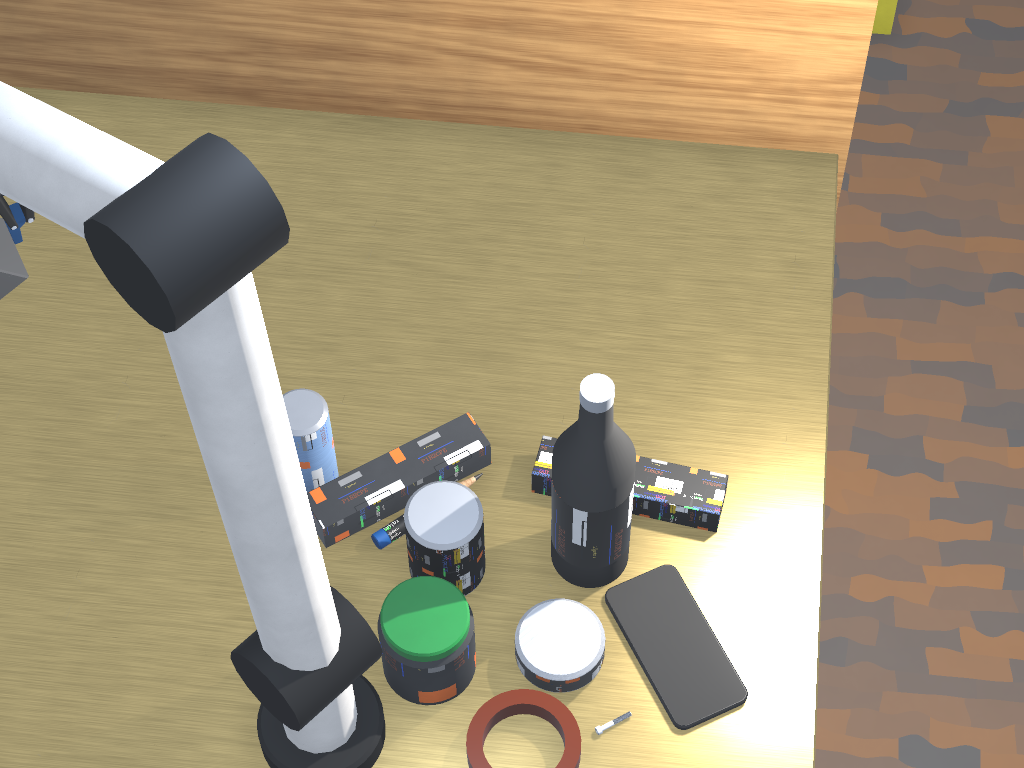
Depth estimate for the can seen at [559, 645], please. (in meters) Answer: That's 1.98m.
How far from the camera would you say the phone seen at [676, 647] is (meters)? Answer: Around 2.00m.
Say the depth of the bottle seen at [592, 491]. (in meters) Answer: That's 1.89m.
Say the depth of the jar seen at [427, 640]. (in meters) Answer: It's about 1.90m away.
